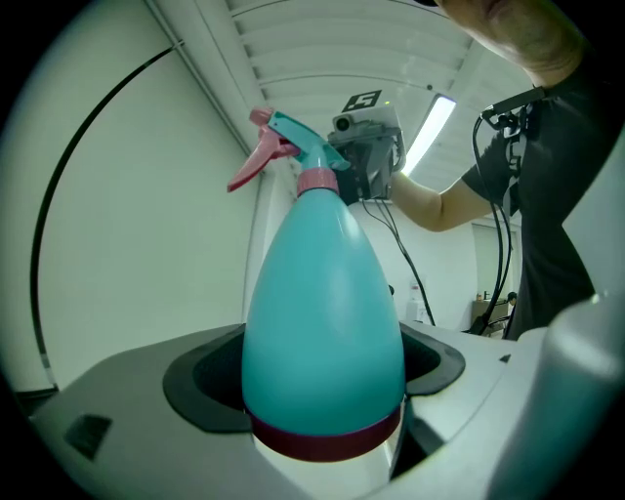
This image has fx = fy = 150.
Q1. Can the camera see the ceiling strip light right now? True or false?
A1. True.

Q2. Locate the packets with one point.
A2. Not in frame.

